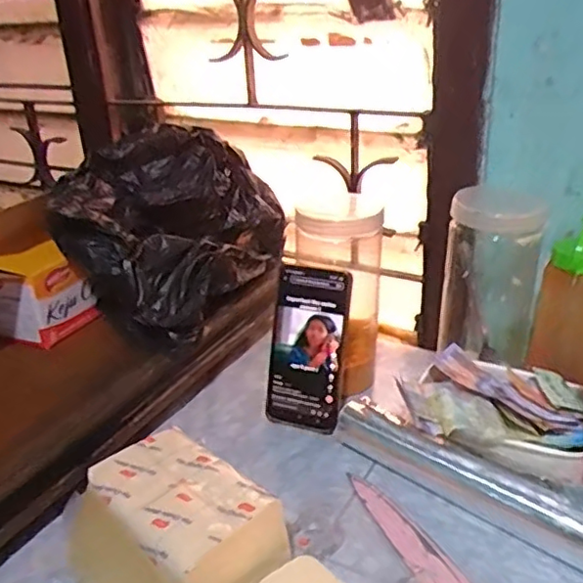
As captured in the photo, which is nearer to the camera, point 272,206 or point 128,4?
point 272,206

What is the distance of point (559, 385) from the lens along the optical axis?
1.895ft

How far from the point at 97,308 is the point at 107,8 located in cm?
43.3

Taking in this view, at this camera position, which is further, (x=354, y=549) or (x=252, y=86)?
(x=252, y=86)

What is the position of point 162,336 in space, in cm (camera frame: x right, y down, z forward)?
(-12.9, 4.6, 61.1)

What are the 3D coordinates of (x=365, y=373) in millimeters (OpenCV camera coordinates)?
(83, 92, 687)

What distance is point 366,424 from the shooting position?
578 mm

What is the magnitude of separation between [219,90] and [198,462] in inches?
26.02

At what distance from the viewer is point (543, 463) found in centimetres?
52.5

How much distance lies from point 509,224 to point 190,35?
0.536m

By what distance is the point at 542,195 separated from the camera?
2.089ft

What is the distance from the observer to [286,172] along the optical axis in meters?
0.893

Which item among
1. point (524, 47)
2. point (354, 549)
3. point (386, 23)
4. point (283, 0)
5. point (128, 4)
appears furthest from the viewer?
point (128, 4)

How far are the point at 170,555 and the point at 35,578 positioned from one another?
135mm

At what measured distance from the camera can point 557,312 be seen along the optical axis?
636mm

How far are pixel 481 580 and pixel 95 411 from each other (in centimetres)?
34.3

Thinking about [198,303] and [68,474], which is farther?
[198,303]

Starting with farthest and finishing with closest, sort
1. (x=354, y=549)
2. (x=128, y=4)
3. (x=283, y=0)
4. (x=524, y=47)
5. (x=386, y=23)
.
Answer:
(x=128, y=4) → (x=283, y=0) → (x=386, y=23) → (x=524, y=47) → (x=354, y=549)

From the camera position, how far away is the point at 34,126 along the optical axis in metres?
1.089

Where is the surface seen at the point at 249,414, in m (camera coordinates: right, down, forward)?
(-0.045, 0.132, 0.657)

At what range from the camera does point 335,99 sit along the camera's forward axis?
0.819 m

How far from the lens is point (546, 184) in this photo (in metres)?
0.634

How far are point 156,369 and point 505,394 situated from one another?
33.9cm
